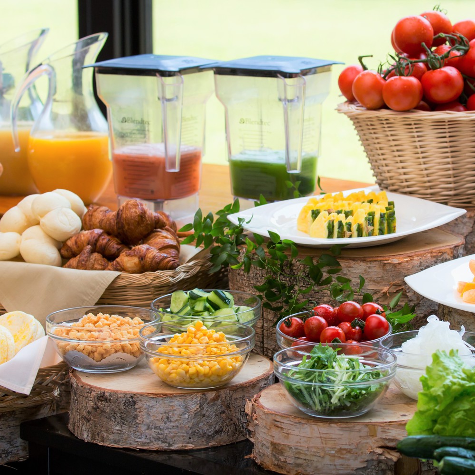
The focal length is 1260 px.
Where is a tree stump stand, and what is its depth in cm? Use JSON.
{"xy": [365, 265], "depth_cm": 169.6}
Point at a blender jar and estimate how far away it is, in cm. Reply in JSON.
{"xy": [157, 128], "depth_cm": 203.0}
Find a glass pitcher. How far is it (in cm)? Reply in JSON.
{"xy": [67, 124], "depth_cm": 214.5}
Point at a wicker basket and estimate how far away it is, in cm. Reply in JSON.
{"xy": [114, 293], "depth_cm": 176.8}
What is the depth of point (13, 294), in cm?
179.8
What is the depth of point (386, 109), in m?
1.843
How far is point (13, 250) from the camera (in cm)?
182.5
